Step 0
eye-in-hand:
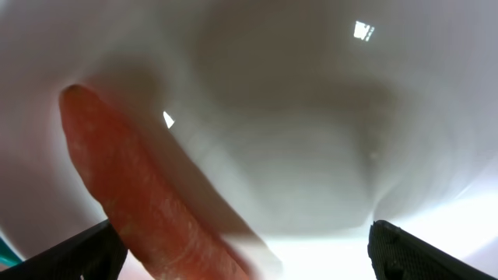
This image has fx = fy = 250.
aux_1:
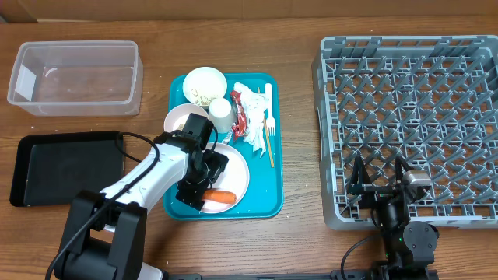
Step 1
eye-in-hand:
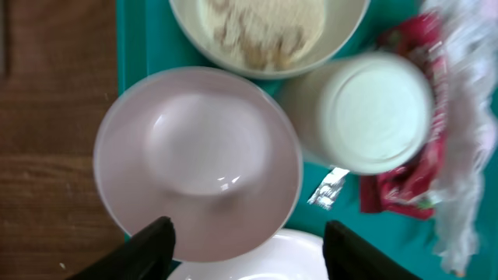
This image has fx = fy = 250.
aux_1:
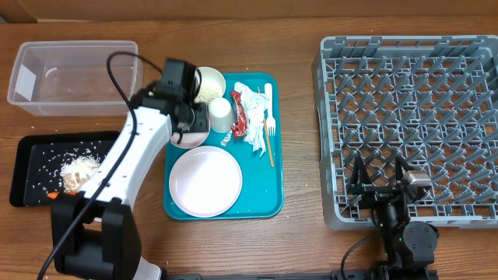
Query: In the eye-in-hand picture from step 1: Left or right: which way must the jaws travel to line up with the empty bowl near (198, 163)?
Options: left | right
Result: left
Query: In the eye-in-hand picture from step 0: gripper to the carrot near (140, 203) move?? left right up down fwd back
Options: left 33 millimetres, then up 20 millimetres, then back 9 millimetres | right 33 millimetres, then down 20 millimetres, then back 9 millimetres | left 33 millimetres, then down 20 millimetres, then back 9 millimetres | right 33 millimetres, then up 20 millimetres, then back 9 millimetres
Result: left 33 millimetres, then up 20 millimetres, then back 9 millimetres
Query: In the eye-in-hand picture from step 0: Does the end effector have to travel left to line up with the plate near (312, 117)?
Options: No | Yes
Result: No
